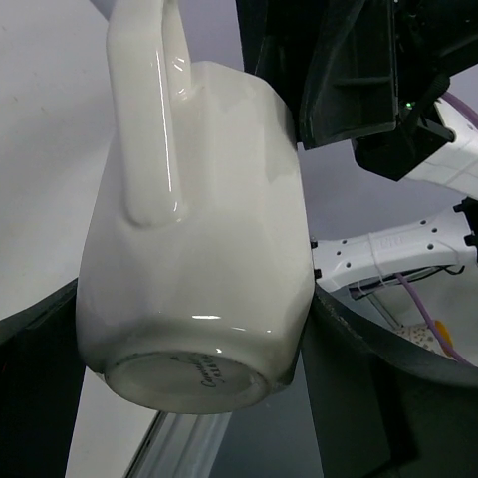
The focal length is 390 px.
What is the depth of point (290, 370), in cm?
11.1
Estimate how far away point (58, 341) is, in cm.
10.8
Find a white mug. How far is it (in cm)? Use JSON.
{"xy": [194, 296], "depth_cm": 9.6}
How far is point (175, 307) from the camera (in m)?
0.10
